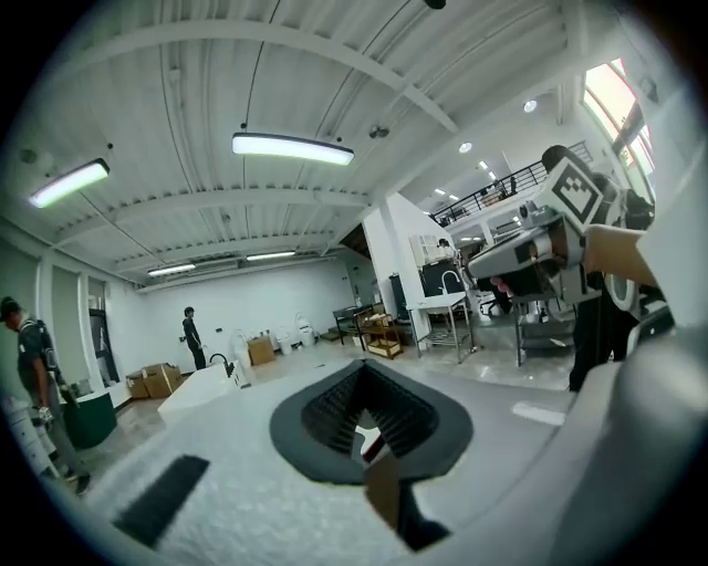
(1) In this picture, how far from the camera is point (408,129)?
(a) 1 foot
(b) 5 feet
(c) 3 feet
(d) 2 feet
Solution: (b) 5 feet
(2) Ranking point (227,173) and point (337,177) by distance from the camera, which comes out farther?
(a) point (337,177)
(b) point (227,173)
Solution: (a) point (337,177)
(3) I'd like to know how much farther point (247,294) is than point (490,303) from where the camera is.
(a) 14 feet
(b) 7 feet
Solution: (b) 7 feet
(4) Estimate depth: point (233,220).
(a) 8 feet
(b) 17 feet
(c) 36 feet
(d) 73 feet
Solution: (a) 8 feet
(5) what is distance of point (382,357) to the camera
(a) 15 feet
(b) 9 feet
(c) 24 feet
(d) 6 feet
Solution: (b) 9 feet
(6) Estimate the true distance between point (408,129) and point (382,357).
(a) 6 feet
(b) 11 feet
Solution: (b) 11 feet
